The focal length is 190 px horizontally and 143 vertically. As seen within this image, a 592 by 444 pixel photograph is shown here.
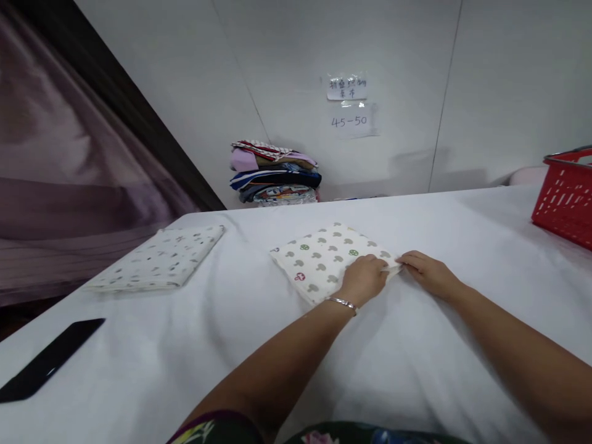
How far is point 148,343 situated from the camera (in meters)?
0.46

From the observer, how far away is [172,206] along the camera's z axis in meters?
1.66

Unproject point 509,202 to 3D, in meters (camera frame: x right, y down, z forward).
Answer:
(0.770, -0.095, 0.542)

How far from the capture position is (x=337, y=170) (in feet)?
4.18

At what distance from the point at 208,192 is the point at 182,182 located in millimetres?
194

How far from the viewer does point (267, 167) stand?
1.00m

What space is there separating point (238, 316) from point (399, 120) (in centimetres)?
135.1

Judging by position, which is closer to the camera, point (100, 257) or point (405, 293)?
point (405, 293)

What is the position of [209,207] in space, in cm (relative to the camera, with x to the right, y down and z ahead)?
(-73.8, -17.4, 193.8)

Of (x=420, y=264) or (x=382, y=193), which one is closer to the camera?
(x=420, y=264)

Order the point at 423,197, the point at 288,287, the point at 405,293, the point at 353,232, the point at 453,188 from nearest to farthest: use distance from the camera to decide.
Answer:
the point at 405,293, the point at 288,287, the point at 353,232, the point at 423,197, the point at 453,188

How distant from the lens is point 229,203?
57.19 inches

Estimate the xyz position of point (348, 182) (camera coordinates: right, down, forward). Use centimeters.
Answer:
(37.9, -37.6, 132.5)

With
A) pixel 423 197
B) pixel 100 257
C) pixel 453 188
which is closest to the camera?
pixel 423 197

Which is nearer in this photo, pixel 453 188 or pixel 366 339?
pixel 366 339

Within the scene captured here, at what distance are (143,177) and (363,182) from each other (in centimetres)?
140.7

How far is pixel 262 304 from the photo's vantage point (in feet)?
1.49

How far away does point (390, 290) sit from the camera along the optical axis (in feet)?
1.23

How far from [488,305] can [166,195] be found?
1.82 m

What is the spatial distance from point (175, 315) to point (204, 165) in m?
1.13

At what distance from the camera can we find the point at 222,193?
1413 mm

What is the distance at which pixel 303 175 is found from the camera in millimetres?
1014

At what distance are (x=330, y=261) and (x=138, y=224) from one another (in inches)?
58.99
